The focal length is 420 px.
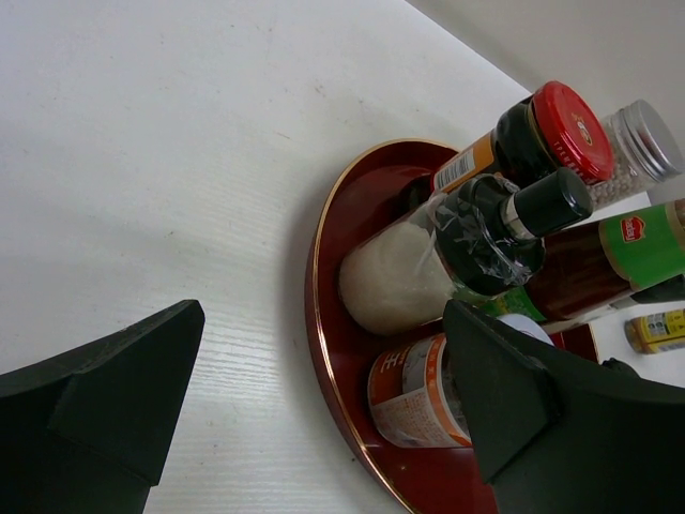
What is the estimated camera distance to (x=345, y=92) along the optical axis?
353 mm

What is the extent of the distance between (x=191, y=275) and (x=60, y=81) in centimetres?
12.5

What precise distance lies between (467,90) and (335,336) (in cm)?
36.6

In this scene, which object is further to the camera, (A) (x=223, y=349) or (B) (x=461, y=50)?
(B) (x=461, y=50)

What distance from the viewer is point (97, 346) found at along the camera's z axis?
3.88 inches

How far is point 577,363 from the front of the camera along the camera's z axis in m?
0.086

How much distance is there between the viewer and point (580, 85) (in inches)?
23.92

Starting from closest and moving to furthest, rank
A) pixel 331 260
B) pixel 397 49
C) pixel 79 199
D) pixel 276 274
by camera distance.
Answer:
pixel 79 199
pixel 276 274
pixel 331 260
pixel 397 49

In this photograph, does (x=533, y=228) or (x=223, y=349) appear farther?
(x=223, y=349)

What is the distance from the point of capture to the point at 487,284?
0.196m

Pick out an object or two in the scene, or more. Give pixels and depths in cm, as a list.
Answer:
- black-capped bottle (471, 246): 18.9 cm
- orange-label jar (417, 391): 21.1 cm

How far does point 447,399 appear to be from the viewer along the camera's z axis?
0.645 feet

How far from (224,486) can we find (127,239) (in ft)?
0.428

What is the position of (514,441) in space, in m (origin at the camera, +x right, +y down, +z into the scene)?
(0.040, 0.040, 0.092)

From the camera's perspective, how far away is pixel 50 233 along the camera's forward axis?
0.635 feet

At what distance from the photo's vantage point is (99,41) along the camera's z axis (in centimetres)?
24.3

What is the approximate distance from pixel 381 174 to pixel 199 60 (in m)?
0.154

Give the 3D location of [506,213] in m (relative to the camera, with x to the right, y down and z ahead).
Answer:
(0.079, -0.023, 0.190)
